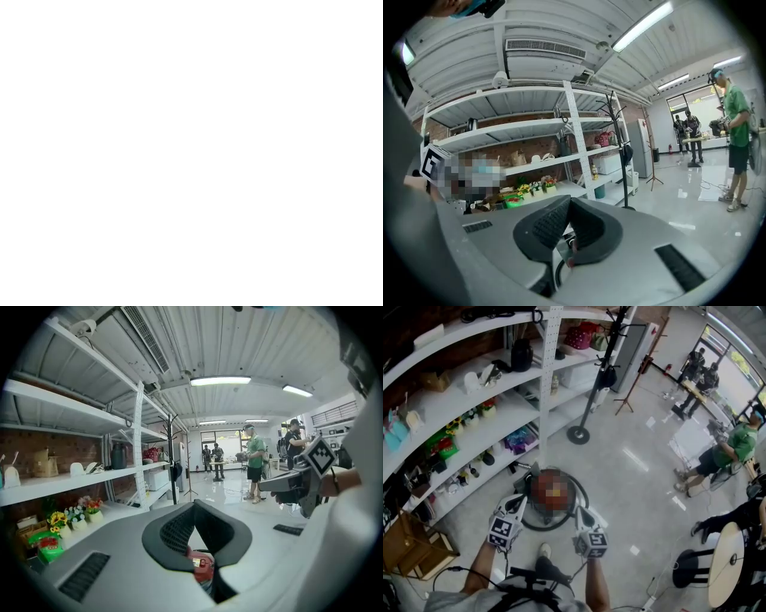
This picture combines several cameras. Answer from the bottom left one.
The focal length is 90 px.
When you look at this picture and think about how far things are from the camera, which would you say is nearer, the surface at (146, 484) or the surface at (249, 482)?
the surface at (146, 484)
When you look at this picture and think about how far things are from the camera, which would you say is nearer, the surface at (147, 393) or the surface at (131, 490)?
the surface at (131, 490)
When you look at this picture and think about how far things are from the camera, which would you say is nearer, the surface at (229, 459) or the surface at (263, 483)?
the surface at (263, 483)
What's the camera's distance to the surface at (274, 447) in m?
4.40m
